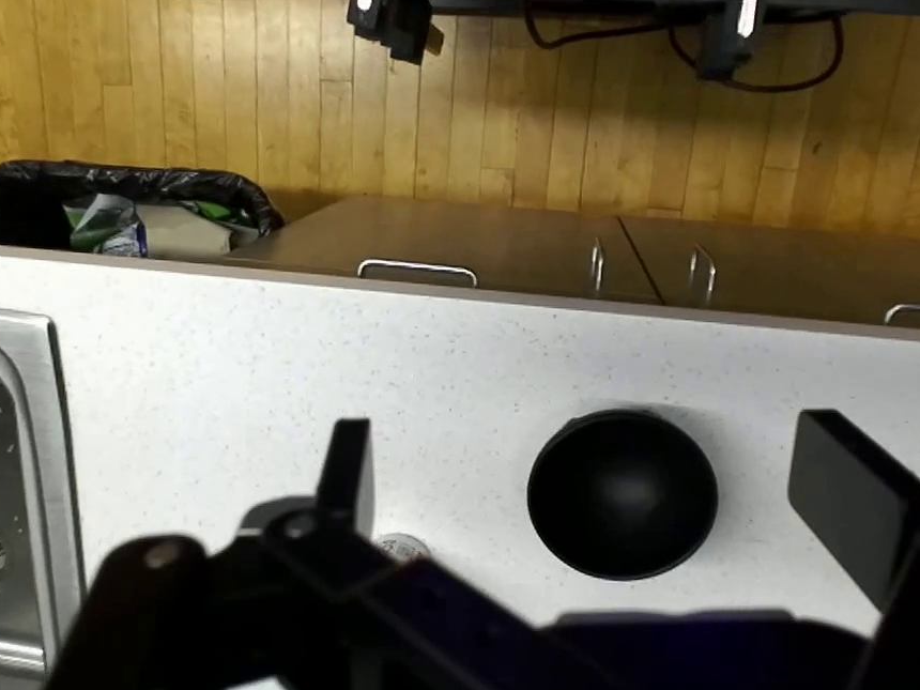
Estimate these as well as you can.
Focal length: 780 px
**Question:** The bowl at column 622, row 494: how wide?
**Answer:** 4.9 inches

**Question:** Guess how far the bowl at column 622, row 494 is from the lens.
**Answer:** 21.6 inches

